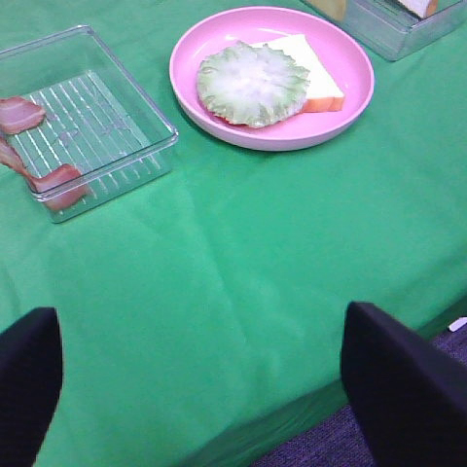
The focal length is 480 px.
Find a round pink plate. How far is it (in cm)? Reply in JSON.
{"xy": [251, 24], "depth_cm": 55.9}
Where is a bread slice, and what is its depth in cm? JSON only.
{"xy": [324, 94], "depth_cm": 48.6}
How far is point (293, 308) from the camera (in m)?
0.375
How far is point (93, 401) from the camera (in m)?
0.333
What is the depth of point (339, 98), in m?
0.487
